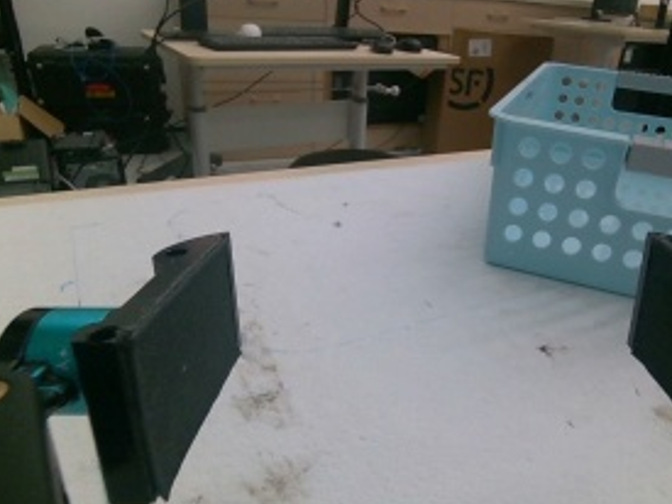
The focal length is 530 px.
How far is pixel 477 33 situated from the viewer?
92.90 inches

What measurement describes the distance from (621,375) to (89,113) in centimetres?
265.2

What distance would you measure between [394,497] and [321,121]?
1.86m

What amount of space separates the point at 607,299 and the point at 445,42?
2.61 metres

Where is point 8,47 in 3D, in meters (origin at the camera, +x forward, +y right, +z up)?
(2.410, -1.386, 0.870)

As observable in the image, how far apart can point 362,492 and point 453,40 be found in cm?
251.8

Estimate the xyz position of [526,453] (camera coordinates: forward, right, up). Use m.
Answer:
(0.171, 0.064, -0.068)

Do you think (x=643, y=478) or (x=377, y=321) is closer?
(x=643, y=478)

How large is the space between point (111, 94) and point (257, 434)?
8.504 feet

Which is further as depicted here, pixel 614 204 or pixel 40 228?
pixel 40 228

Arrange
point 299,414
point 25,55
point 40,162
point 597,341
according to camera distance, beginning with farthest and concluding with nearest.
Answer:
1. point 25,55
2. point 40,162
3. point 597,341
4. point 299,414

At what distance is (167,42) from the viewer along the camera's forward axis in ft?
4.64

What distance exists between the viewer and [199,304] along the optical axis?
8.9cm

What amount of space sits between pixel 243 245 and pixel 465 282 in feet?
0.41

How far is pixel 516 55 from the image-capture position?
2422 millimetres

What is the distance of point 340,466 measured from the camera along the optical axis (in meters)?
0.17

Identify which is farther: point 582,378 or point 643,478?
point 582,378

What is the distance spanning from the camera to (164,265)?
0.09 metres

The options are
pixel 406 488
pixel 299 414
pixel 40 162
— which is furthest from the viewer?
pixel 40 162

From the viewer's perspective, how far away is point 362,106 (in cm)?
191.2

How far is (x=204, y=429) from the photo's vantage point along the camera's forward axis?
7.14 inches

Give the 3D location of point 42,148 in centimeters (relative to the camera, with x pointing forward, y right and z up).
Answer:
(153.1, -79.4, 28.3)

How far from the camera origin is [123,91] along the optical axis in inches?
97.43
